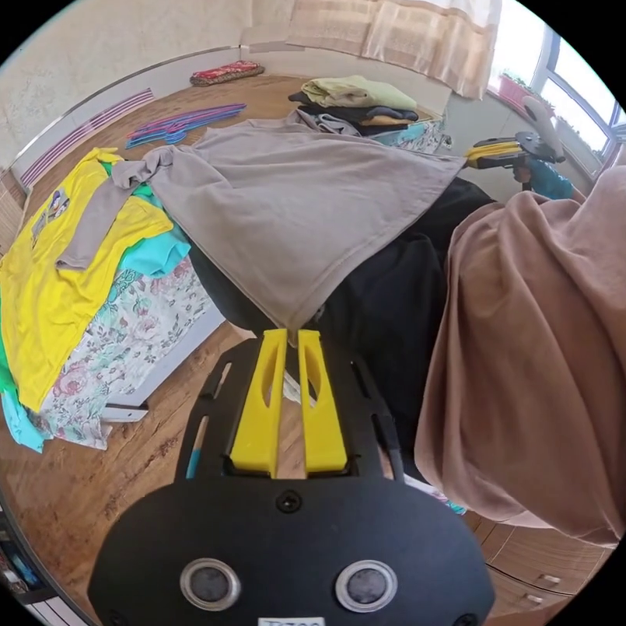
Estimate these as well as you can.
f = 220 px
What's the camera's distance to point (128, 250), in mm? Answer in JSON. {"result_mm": 280}
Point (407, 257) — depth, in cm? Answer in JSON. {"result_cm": 20.3}
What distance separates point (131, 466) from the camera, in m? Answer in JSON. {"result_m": 0.580}
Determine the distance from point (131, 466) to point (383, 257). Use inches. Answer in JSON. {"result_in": 45.5}
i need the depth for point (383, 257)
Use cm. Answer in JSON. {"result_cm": 20.6}
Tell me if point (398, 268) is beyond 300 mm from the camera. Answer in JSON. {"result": false}
